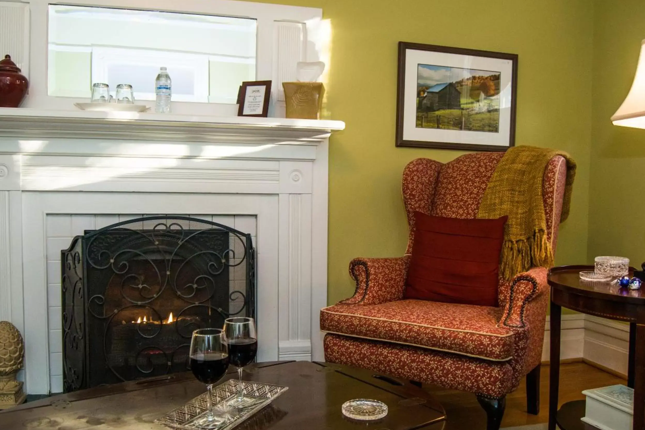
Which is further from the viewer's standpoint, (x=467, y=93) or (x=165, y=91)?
(x=467, y=93)

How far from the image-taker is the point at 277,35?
2682mm

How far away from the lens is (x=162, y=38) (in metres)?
2.62

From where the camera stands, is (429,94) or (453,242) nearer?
(453,242)

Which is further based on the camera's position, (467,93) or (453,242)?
(467,93)

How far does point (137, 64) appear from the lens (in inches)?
103

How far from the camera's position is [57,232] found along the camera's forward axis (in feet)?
8.04

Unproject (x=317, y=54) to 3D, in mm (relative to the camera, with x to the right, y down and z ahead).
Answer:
(-28, -819, 2737)

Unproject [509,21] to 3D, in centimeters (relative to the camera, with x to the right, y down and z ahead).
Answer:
(105, -108, 301)

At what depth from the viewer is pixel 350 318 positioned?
82.4 inches

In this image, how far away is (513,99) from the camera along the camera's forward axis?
3.01 m

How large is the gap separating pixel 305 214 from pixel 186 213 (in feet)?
1.91

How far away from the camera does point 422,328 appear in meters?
1.92

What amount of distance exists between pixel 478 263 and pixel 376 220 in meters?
0.69

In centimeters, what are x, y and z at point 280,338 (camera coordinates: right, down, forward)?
(-21, 62, 266)

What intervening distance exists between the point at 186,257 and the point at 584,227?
2307mm

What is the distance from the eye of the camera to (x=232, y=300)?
254 centimetres

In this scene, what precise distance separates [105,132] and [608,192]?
2.68 meters

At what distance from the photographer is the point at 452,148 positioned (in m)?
2.94

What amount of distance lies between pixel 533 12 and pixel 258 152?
1.78 m

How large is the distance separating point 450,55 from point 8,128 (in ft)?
7.23
